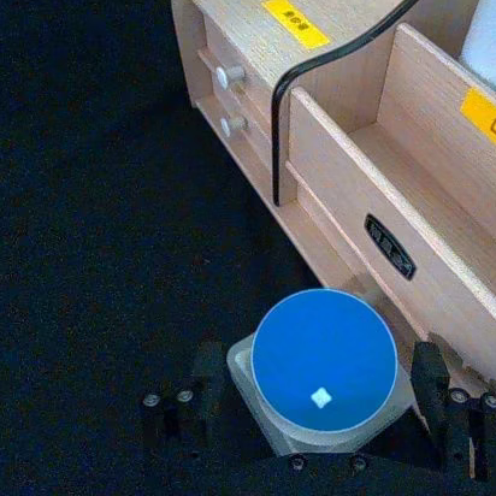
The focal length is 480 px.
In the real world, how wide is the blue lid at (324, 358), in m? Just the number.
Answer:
0.052
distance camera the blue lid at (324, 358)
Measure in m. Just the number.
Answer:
0.170
